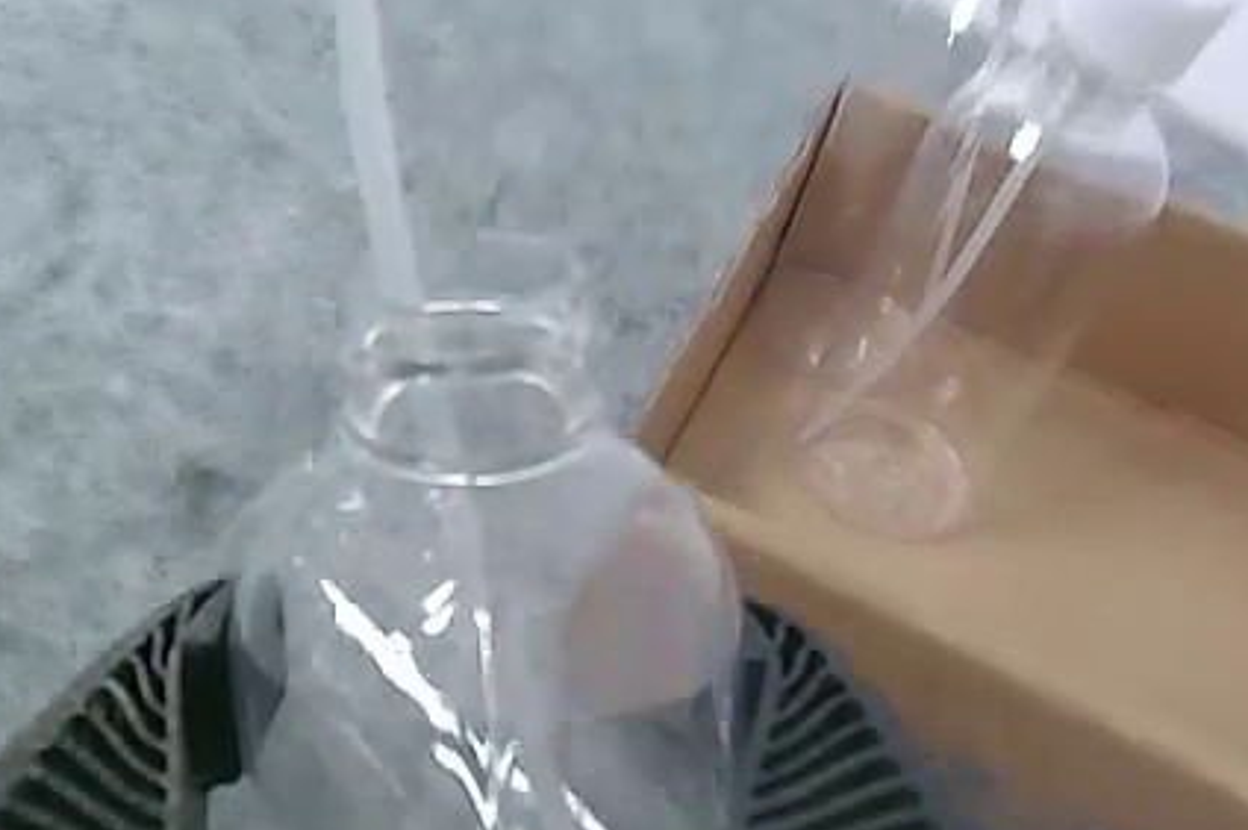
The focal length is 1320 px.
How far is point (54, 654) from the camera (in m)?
0.22
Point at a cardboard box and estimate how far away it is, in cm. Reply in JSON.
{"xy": [1155, 660], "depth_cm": 25.3}
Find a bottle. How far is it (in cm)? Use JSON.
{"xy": [487, 610], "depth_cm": 11.9}
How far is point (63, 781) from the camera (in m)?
0.10
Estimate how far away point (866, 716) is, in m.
0.11
